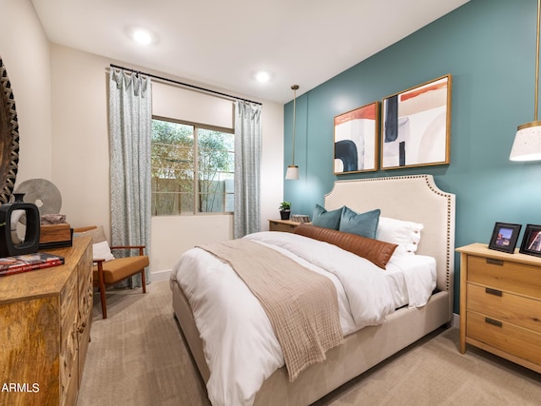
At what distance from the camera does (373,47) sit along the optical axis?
2770 millimetres

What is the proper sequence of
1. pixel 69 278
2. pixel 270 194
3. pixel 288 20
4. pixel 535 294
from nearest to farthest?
1. pixel 69 278
2. pixel 535 294
3. pixel 288 20
4. pixel 270 194

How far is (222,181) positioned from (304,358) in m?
3.25

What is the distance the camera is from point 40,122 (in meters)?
2.53

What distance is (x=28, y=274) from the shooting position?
107cm

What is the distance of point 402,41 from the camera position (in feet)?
8.59

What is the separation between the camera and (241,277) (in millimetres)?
1531

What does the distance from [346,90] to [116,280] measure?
3.62 meters

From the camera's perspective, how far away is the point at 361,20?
235cm

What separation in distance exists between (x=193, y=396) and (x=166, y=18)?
10.5 feet

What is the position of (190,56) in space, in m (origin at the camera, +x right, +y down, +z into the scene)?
(-1.00, -1.84, 3.05)

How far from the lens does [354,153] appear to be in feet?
10.3

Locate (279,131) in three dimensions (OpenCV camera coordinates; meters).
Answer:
(0.17, -1.35, 4.54)

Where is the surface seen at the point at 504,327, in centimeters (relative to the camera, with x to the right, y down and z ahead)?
(163, 87, 162)

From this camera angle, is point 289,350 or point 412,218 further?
point 412,218

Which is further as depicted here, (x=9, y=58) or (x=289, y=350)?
(x=9, y=58)

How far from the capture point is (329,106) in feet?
11.7

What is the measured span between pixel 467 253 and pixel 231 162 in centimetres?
336

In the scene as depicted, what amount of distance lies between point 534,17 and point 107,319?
4.46 meters

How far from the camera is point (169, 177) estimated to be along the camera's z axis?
367 cm

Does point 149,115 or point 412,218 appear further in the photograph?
point 149,115

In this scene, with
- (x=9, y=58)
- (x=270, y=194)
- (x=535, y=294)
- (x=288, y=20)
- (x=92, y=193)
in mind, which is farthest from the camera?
(x=270, y=194)

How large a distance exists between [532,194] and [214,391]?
99.2 inches
